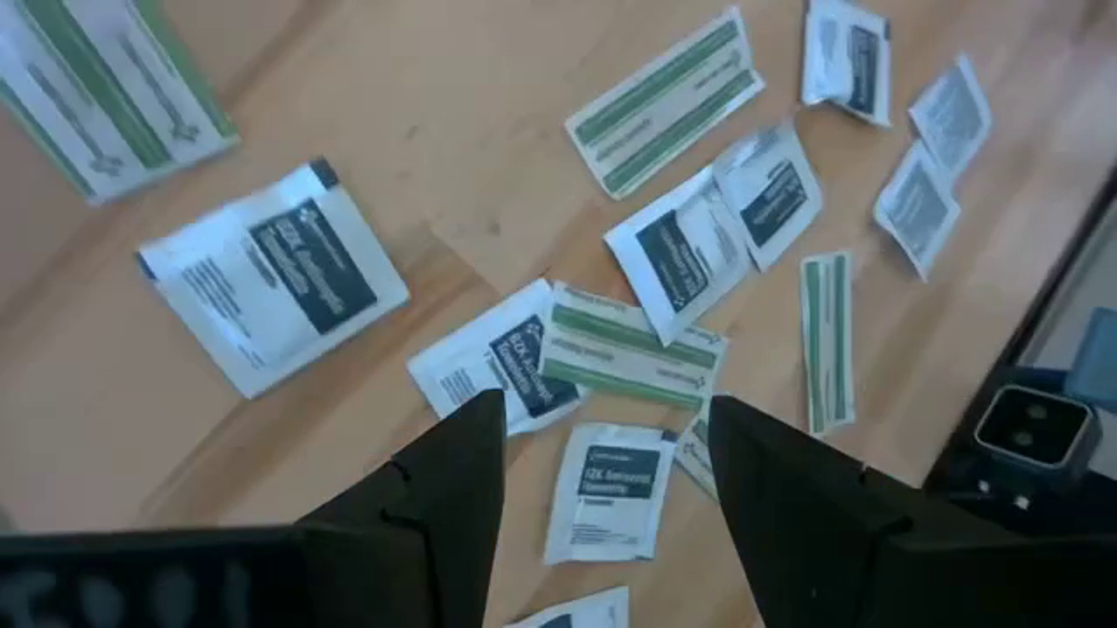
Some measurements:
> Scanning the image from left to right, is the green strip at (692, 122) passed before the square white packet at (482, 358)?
No.
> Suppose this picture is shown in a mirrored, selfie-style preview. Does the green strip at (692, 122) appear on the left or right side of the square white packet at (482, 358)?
Left.
